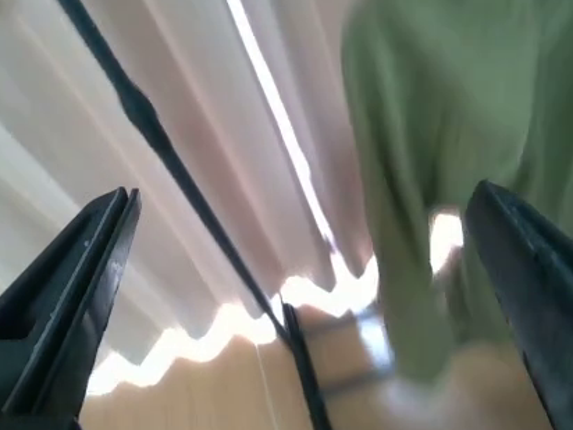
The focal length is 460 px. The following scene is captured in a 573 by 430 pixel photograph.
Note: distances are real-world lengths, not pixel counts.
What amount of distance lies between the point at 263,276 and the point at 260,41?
2.087 feet

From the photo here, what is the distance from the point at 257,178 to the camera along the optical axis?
0.907m

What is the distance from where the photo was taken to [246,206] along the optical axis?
98.8 cm

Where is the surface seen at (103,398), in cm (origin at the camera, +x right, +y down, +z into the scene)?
(-51.3, 51.3, 124.3)

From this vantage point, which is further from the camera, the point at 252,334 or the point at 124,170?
the point at 252,334

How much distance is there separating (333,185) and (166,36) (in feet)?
1.392

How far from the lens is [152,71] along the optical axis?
0.712 metres

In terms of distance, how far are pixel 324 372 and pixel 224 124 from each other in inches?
25.50

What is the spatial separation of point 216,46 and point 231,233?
0.433m

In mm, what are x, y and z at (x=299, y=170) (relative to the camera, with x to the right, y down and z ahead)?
(22, -86, 879)

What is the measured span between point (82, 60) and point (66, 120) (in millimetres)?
106

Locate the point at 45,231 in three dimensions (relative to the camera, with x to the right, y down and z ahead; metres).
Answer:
(-0.483, 0.033, 0.888)

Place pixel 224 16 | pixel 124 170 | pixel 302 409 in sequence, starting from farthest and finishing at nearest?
pixel 302 409 > pixel 124 170 > pixel 224 16

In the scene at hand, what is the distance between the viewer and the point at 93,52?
472 millimetres

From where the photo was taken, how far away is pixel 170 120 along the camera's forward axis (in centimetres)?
77.5

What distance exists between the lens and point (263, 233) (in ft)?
3.490

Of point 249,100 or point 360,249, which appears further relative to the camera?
point 360,249

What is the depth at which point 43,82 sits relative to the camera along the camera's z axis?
2.220 feet

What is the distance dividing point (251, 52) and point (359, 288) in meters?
0.720

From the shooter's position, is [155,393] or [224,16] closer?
[224,16]

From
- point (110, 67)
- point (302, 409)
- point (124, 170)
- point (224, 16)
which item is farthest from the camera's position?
point (302, 409)

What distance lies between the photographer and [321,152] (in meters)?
0.861

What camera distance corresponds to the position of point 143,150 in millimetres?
817
